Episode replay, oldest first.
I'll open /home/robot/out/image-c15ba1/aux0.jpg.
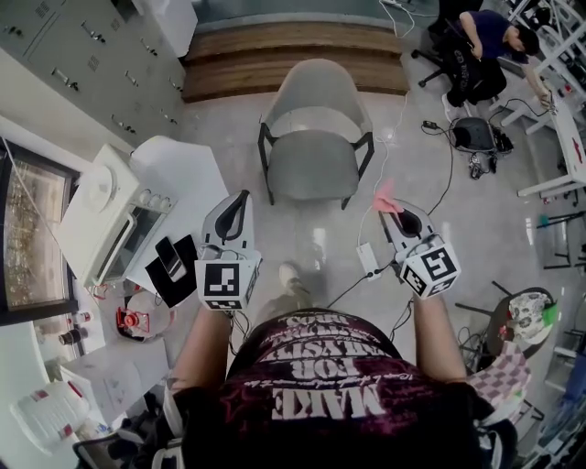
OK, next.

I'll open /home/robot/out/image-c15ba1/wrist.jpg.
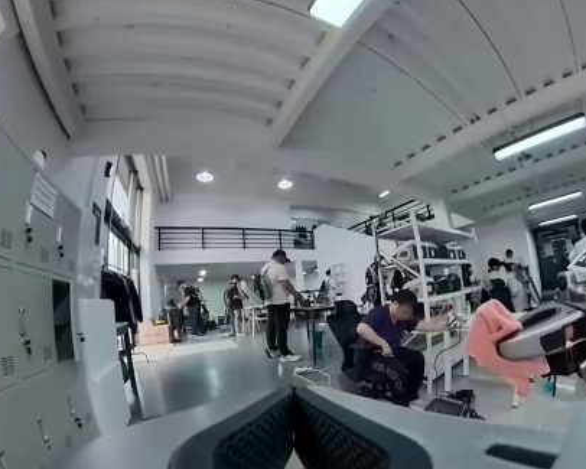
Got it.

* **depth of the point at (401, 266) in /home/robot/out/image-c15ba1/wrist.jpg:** 2.30 m
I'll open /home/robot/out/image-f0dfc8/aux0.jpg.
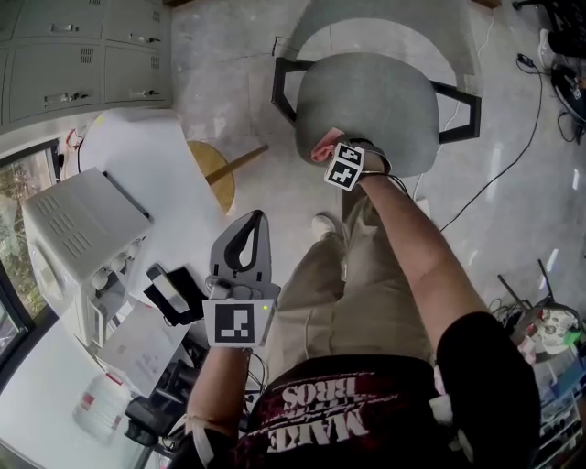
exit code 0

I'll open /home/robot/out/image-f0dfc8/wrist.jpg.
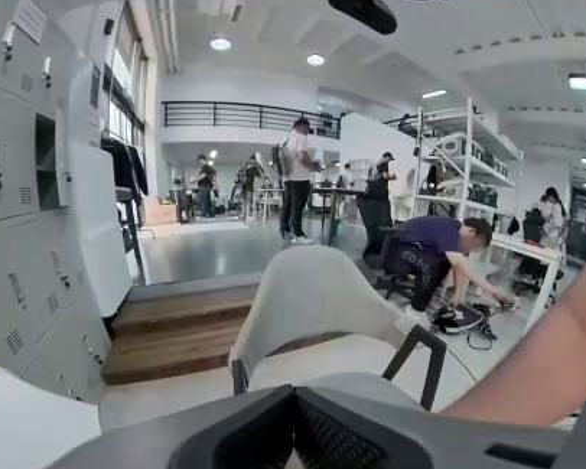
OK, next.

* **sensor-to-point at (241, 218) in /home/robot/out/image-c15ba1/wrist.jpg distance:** 6.53 m
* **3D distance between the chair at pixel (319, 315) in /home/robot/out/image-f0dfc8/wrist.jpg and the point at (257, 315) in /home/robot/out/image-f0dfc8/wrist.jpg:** 0.21 m
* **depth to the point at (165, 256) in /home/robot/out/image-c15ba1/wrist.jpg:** 5.59 m
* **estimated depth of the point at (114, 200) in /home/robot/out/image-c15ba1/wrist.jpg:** 3.51 m
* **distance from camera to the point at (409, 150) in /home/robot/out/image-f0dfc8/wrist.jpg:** 5.32 m
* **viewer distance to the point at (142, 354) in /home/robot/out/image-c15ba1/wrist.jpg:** 2.87 m
